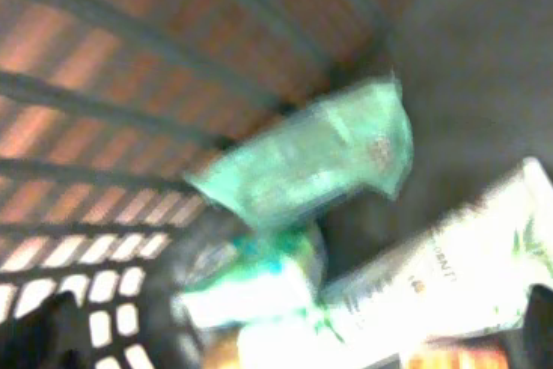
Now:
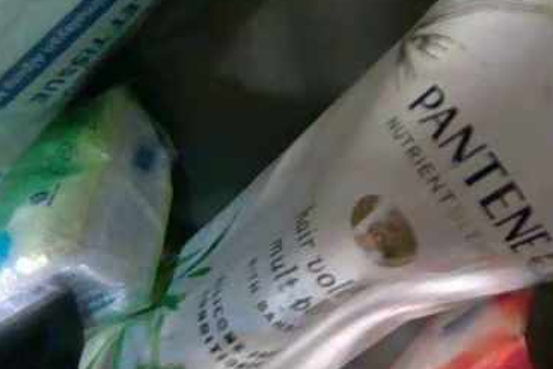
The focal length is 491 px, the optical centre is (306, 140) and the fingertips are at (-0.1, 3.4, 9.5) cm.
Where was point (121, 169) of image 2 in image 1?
[318, 251]
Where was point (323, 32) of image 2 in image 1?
[399, 219]
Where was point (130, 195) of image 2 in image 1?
[319, 261]
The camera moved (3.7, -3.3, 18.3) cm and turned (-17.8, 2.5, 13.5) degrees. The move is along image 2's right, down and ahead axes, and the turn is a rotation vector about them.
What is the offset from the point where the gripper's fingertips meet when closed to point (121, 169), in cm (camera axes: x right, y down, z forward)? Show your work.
Same point in image 1: (318, 251)
Lens distortion: small
Without the rotation = (318, 251) rotated by (17.8, -2.5, -13.5) degrees = (304, 95)
Shift in x = 304 − 121 = 183 px
Pixels from centre = 304 − 306 = -2 px
Depth = (focal length × move right − pixels from centre × move ahead) ÷ shift = (491 × 3.7 − (-2) × 18.3) ÷ 183 = (1816.7 − (-36.6)) ÷ 183 = 1853.3 ÷ 183 = 10.1 cm
Right of the camera = (x − centre x) × depth ÷ focal length = (121 − 306) × 10.1 ÷ 491 = -3.8 cm
Down from the camera = (y − centre y) × depth ÷ focal length = (169 − 140) × 10.1 ÷ 491 = 0.6 cm
From the fingertips = (right, down, depth) − fingertips = (-3.8, 0.6, 10.1) − (-0.1, 3.4, 9.5) = (-3.7, -2.8, 0.6) cm
Between the fingers? no
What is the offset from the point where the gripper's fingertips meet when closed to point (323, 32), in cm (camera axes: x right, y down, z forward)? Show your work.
Same point in image 1: (399, 219)
Lens distortion: small
Without the rotation = (399, 219) rotated by (17.8, -2.5, -13.5) degrees = (375, 45)
Shift in x = 375 − 323 = 52 px
Pixels from centre = 375 − 306 = 69 px
Depth = (focal length × move right − pixels from centre × move ahead) ÷ shift = (491 × 3.7 − 69 × 18.3) ÷ 52 = (1816.7 − 1262.7) ÷ 52 = 554 ÷ 52 = 10.7 cm
Right of the camera = (x − centre x) × depth ÷ focal length = (323 − 306) × 10.7 ÷ 491 = 0.4 cm
Down from the camera = (y − centre y) × depth ÷ focal length = (32 − 140) × 10.7 ÷ 491 = -2.4 cm
From the fingertips = (right, down, depth) − fingertips = (0.4, -2.4, 10.7) − (-0.1, 3.4, 9.5) = (0.5, -5.8, 1.2) cm
Between the fingers? no
